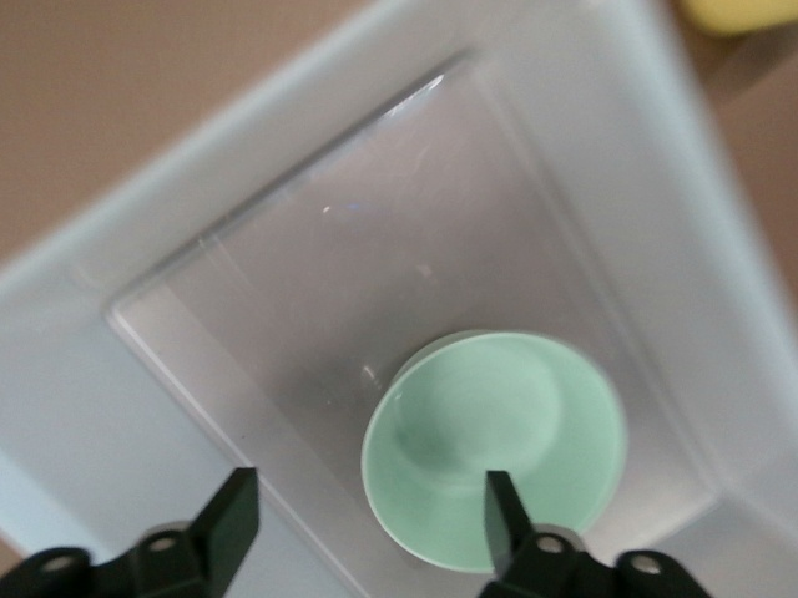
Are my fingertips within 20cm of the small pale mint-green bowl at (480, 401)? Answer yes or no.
Yes
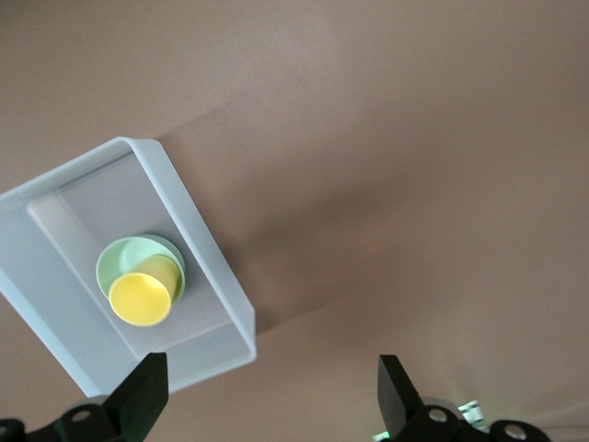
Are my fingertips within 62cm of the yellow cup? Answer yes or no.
Yes
